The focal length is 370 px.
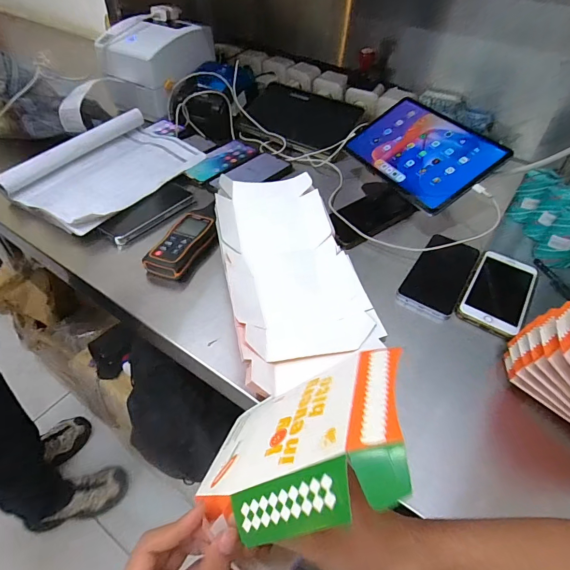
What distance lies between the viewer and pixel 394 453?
215 millimetres

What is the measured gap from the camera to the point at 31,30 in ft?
5.81

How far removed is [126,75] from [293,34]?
0.57m

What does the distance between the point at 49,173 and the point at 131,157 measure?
13.6 cm

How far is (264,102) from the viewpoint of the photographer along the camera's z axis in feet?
2.87

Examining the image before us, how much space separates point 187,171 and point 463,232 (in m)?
0.52

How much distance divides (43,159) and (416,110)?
66.9 cm

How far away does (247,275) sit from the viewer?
489mm

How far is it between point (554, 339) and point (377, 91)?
28.47 inches

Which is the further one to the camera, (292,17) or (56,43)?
(56,43)

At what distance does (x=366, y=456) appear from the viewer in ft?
0.72

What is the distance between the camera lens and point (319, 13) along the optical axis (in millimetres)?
1040

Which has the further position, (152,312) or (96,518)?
(96,518)

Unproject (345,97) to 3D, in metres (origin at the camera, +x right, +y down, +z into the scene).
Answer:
(0.144, -0.450, 0.884)

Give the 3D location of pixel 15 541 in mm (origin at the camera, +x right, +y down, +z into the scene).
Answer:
(-677, 645, 926)

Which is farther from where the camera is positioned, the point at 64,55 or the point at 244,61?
the point at 64,55

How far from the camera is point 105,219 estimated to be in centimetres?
57.3

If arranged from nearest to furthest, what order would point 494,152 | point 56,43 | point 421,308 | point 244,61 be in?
point 421,308
point 494,152
point 244,61
point 56,43

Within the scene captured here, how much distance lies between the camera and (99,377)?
67.0 centimetres

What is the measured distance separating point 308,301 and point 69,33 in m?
2.17

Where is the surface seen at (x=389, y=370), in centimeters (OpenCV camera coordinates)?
(7.9, 6.5, 28.0)

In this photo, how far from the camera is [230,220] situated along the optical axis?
54.0 centimetres

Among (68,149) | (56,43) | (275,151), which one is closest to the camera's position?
(68,149)
